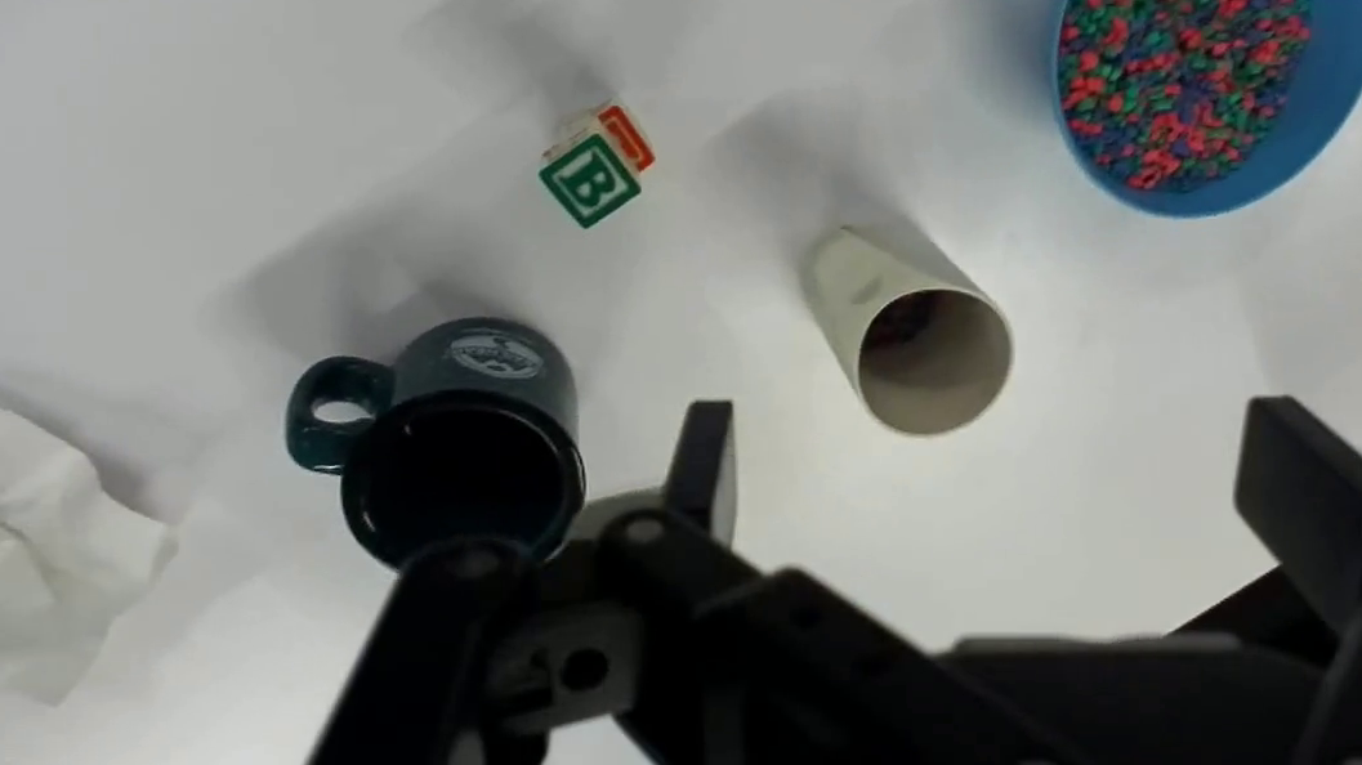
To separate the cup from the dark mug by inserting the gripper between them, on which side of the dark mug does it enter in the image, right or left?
Right

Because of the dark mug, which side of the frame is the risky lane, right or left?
Left

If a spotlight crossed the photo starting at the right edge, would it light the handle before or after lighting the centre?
After

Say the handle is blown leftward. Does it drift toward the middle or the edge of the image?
The edge

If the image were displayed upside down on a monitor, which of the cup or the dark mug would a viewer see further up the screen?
The dark mug

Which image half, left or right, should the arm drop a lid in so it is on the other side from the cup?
Left

